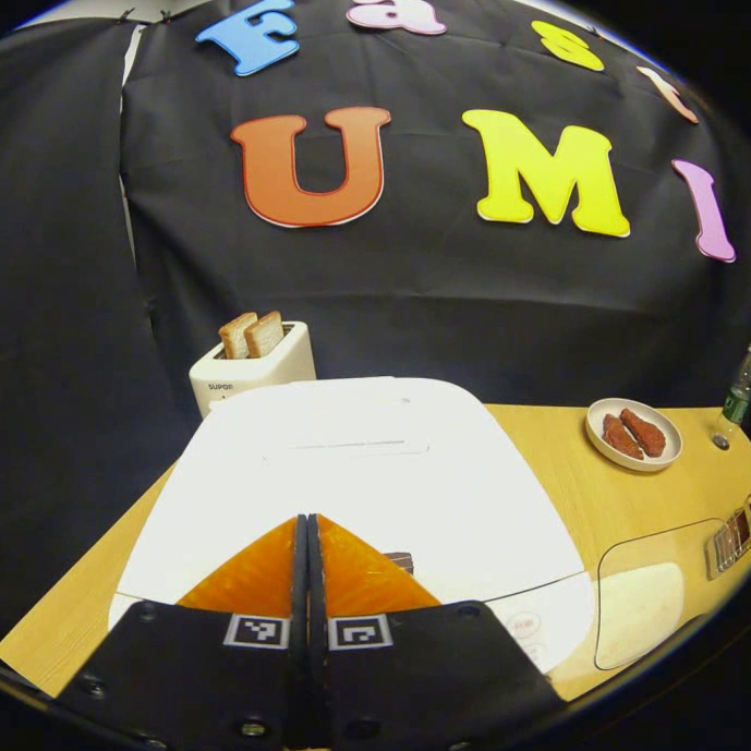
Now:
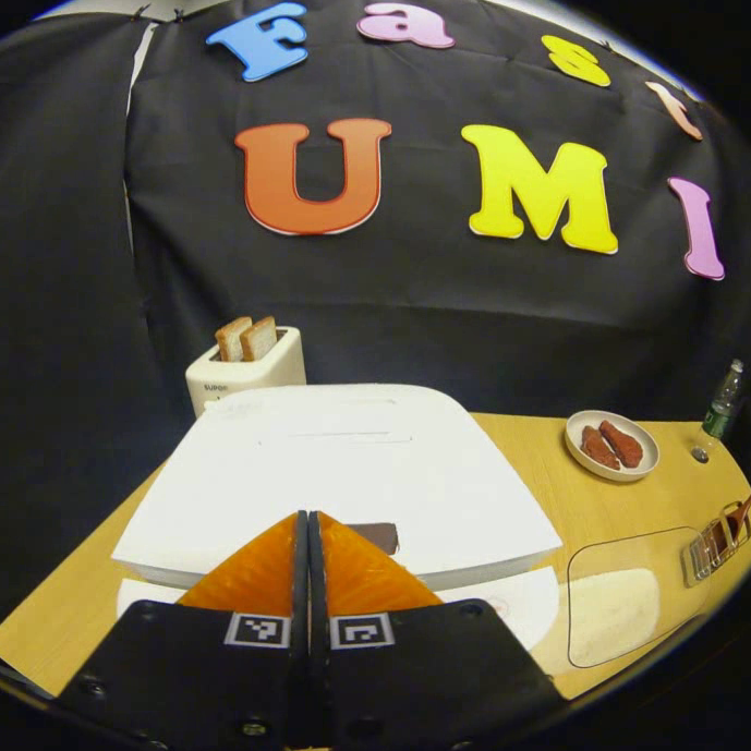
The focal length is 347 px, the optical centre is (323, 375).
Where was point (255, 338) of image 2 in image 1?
[260, 334]
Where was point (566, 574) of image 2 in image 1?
[596, 573]
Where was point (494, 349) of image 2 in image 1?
[509, 338]
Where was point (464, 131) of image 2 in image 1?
[465, 116]
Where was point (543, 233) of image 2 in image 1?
[553, 217]
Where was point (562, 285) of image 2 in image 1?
[575, 270]
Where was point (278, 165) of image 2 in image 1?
[277, 157]
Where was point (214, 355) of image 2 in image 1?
[218, 353]
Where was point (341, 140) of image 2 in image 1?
[340, 129]
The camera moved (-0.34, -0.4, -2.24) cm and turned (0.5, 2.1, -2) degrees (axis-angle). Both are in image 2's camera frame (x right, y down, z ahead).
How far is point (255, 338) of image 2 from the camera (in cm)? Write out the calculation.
Same point in image 1: (260, 334)
Lens distortion: small
Corrected for the turn = (260, 334) rotated by (-0.5, -2.1, 2) degrees = (248, 334)
Parallax in x = 248 - 255 = -7 px, too small to triangulate
Depth ≈ 46.4 cm
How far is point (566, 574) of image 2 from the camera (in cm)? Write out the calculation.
Same point in image 1: (596, 573)
Lens distortion: too large to triangulate
Depth ≈ 25.1 cm
